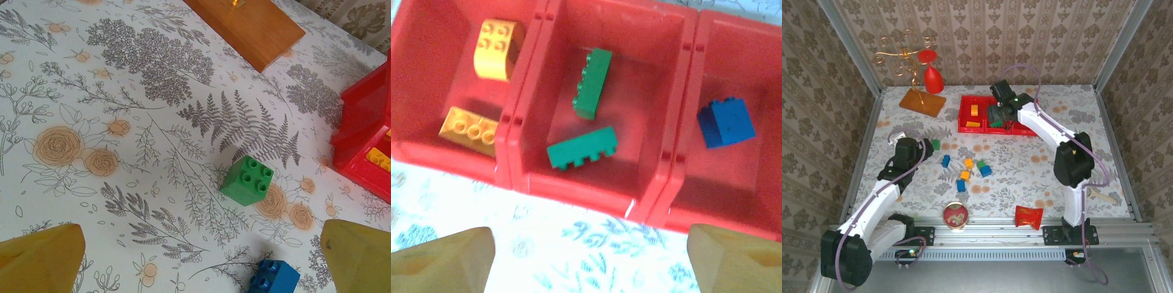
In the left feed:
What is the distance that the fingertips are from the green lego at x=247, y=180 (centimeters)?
12.6 cm.
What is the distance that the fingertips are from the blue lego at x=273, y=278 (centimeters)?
14.0 cm.
